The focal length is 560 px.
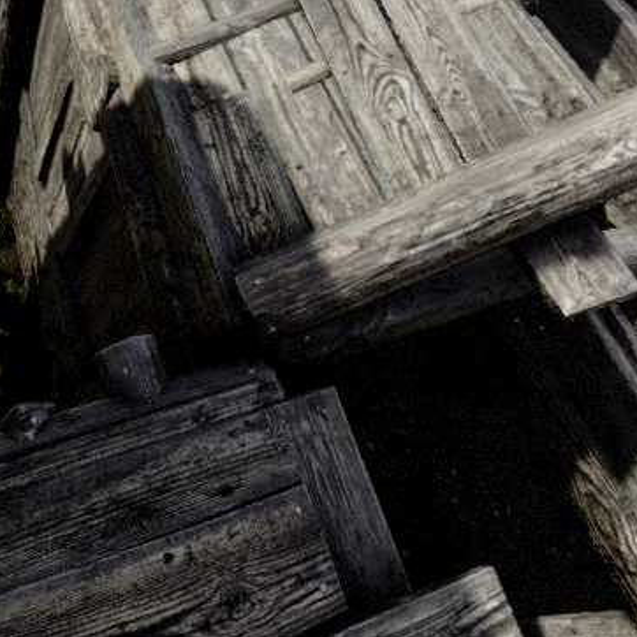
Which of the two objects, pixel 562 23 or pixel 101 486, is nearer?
pixel 101 486

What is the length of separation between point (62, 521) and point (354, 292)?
156 centimetres

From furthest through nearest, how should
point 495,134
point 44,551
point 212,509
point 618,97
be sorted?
point 495,134
point 618,97
point 212,509
point 44,551

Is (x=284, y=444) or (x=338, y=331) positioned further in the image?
(x=338, y=331)

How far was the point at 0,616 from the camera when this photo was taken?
2.09 metres

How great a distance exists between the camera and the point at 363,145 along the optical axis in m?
3.21

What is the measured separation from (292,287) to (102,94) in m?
2.21

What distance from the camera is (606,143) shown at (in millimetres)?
2724

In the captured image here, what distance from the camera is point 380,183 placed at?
3.15 m

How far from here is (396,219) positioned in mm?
2716

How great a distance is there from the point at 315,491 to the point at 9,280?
691 cm

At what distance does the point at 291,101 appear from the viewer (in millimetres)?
3287

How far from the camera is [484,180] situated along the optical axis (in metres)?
2.73

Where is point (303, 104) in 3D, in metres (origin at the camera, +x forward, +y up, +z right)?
(3.28, 1.31, -0.09)

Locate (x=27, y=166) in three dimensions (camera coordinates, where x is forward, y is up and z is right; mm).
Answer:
(6527, 1914, -3689)

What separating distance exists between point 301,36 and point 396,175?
3.94 ft

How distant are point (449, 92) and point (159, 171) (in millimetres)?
1790

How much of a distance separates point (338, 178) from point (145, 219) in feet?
4.00

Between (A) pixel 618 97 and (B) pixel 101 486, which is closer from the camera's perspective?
(B) pixel 101 486

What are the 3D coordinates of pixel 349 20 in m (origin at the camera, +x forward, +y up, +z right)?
(3.26, 1.84, 0.19)

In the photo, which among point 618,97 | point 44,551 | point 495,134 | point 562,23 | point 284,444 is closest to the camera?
point 44,551

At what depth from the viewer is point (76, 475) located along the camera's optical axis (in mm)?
2334

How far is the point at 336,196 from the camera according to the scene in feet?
10.3
